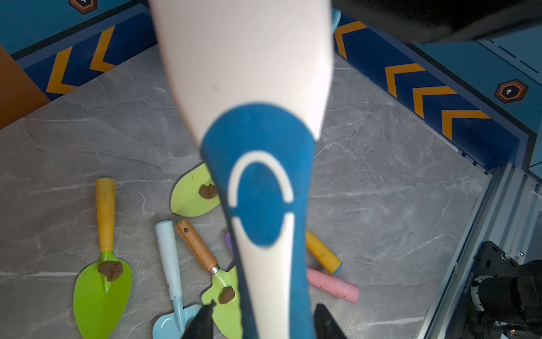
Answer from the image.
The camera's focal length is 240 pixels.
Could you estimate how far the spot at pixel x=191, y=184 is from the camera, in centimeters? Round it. 40
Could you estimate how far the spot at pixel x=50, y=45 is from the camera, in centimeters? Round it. 39
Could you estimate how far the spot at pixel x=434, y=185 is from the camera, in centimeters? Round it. 50
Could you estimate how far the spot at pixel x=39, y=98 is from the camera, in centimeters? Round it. 42
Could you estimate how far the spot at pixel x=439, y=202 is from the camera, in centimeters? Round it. 49
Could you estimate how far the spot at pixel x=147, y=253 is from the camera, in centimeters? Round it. 35
